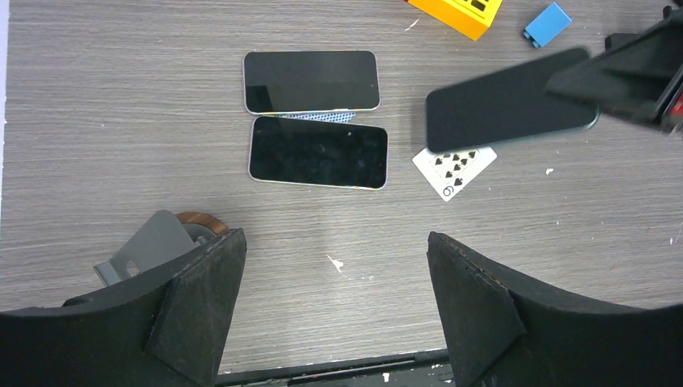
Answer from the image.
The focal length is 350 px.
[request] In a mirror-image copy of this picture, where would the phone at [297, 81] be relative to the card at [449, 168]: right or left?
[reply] Right.
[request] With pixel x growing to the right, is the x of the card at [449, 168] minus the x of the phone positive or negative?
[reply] Positive.
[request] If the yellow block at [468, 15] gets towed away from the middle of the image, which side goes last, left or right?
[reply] Left.
